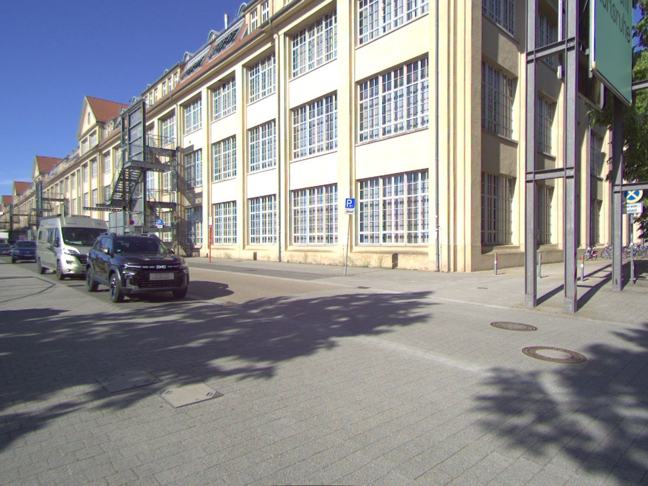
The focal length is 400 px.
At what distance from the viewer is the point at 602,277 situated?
14846mm

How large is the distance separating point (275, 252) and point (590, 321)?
2133cm

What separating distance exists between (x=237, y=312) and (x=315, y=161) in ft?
58.1

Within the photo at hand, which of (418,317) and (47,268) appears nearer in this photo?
(418,317)

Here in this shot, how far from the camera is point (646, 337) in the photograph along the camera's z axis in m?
6.61

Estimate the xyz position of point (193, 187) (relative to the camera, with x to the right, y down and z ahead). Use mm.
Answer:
(-12566, -5112, 38222)

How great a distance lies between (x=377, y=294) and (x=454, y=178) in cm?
950

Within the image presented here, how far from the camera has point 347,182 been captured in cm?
2241

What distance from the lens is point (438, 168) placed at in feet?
59.7

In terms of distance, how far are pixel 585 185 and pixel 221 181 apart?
3019 centimetres

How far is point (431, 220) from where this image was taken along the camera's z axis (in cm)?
1845

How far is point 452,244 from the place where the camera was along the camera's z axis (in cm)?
1817

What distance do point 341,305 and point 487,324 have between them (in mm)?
3088

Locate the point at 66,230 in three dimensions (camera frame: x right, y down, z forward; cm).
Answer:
(-1067, -49, 1628)

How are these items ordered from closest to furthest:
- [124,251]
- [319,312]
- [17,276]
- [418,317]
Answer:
[418,317] < [319,312] < [124,251] < [17,276]

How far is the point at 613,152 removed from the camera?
14.6 m

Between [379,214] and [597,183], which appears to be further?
[597,183]

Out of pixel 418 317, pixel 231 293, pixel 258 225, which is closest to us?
pixel 418 317

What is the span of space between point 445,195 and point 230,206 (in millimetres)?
20663

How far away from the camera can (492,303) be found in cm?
998

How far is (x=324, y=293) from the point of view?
35.3 feet

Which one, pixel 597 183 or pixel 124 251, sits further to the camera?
pixel 597 183

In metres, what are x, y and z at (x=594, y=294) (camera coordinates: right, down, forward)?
(7.36, 1.34, 11.04)
